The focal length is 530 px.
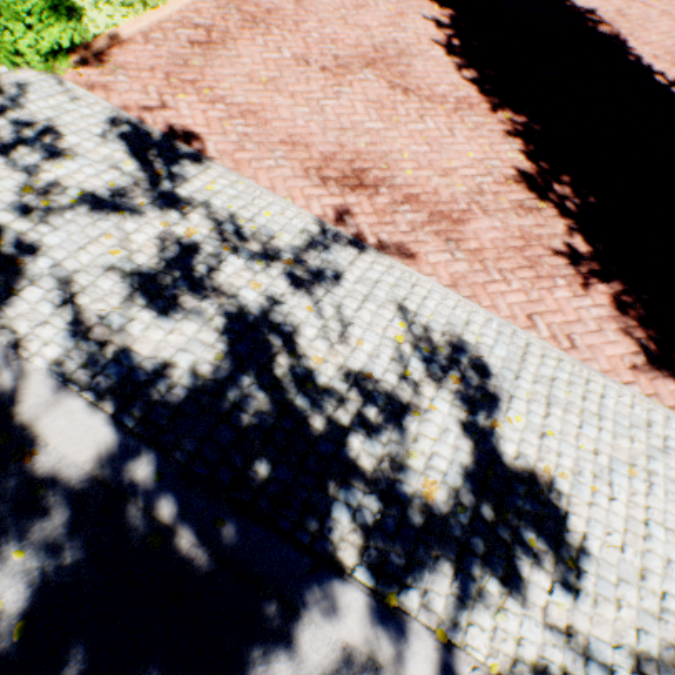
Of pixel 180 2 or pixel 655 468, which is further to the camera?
pixel 180 2

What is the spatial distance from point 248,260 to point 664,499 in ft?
15.1

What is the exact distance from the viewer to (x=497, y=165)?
749 centimetres

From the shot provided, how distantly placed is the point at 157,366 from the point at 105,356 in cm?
42

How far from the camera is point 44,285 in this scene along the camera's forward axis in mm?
4739

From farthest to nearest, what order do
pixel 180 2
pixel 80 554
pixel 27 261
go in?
1. pixel 180 2
2. pixel 27 261
3. pixel 80 554

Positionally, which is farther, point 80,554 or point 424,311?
point 424,311

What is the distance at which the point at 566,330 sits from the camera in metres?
6.07

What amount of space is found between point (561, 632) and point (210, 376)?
3.32 meters

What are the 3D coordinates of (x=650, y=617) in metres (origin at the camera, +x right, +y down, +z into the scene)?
(2.45, 2.16, 4.28)

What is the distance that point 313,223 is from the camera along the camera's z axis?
20.2 ft

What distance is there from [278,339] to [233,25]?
19.7ft

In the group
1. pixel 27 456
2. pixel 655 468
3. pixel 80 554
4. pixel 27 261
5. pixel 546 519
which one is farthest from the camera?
pixel 655 468

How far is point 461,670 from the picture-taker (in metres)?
3.76

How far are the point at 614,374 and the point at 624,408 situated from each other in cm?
42

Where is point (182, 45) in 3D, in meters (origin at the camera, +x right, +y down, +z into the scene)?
(-2.29, -4.33, 7.59)

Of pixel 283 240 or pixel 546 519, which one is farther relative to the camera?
pixel 283 240

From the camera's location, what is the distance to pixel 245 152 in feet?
21.8

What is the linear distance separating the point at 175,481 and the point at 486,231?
4744 mm

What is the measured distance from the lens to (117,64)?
23.3 feet

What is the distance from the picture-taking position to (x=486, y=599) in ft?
13.4

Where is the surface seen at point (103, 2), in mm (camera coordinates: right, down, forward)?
(-3591, -5184, 7900)

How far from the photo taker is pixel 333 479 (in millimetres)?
4308
